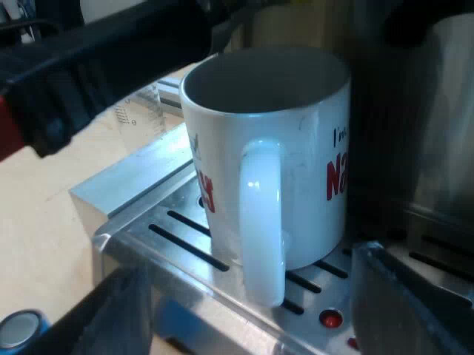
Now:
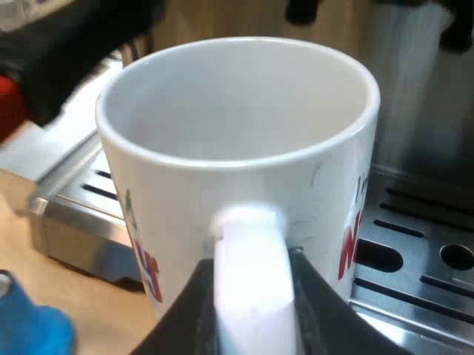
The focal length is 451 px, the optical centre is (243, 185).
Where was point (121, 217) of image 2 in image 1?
[179, 266]
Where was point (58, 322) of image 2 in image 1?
out of view
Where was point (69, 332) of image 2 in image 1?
out of view
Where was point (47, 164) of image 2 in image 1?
[125, 198]
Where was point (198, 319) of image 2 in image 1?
on the gripper
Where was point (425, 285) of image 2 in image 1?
out of view
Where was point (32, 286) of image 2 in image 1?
hidden
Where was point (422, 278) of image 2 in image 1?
out of view
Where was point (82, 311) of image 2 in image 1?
out of view
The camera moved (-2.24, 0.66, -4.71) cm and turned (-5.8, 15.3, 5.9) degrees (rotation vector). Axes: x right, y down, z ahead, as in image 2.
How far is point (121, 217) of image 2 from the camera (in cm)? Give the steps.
Same point in image 1: (179, 266)
Lens distortion: small
Corrected for the turn = (179, 266) rotated by (5.8, -15.3, -5.9) degrees = (57, 237)
Shift in x = 57 - 121 = -64 px
Pixels from centre = 57 - 243 = -186 px
Depth = (focal length * move right - pixels from centre * move ahead) / shift = (451 * (-2.24) - (-186) * (-4.71)) / (-64) = (-1010.24 - 876.06) / (-64) = -1886.3 / (-64) = 29.5 cm
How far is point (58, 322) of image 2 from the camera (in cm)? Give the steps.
Same point in image 1: out of view, so can't triangulate
Estimated depth: about 27.8 cm
